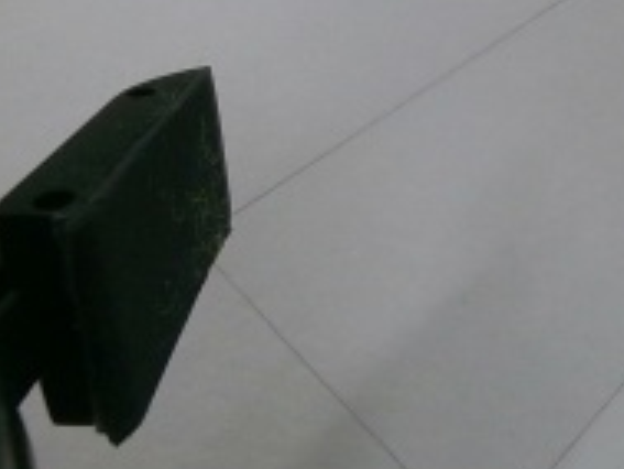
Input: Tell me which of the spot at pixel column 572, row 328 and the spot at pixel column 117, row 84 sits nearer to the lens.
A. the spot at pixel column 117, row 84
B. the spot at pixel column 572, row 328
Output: B
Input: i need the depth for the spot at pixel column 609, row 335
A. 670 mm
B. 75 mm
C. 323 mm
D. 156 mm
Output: D
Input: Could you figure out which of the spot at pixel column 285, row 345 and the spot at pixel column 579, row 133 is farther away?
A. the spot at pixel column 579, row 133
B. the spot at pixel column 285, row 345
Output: A
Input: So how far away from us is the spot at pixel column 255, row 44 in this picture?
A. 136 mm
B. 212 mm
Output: B
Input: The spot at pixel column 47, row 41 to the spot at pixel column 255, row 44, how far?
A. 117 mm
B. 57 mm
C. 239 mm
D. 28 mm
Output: B
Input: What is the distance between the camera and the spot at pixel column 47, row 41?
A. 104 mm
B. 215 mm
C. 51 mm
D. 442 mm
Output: B
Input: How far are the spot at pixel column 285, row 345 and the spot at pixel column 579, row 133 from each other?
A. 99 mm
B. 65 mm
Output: A
